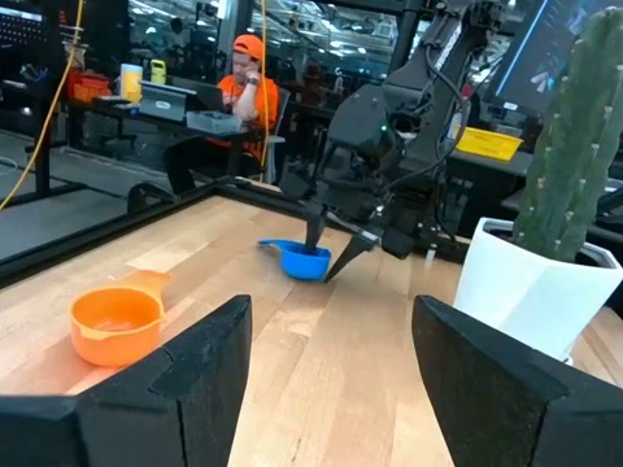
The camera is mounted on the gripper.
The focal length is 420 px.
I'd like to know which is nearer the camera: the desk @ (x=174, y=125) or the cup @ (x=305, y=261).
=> cup
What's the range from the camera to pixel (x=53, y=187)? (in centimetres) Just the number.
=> 293.1
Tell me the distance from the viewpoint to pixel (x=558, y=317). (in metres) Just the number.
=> 0.397
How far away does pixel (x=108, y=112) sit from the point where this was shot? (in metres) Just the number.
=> 2.000
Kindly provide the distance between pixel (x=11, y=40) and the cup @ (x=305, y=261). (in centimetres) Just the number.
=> 238.3
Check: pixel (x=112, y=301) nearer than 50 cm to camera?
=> yes
